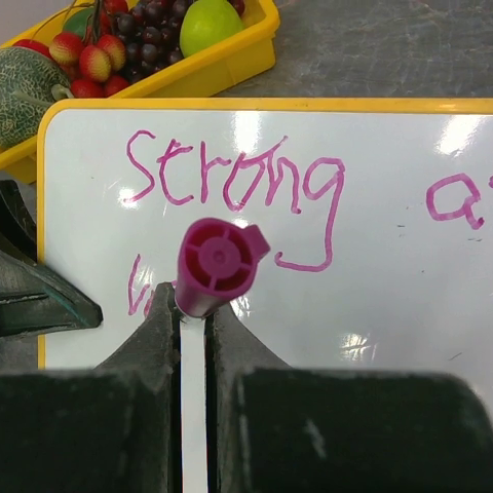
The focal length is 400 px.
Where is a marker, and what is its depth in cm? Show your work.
Location: (219, 263)
Edge pixels: (178, 262), (254, 276)
Apparent size = √((254 − 178)² + (276 − 262)²) = 77 px
Actual size ≈ 1.3 cm
Distance from the camera = focal length × actual size / apparent size = 400 × 1.3 / 77 = 6.8 cm
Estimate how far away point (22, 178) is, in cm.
49.9
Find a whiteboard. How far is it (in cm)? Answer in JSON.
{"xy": [408, 309], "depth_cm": 16.7}
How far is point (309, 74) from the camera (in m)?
0.424
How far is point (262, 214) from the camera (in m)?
0.191
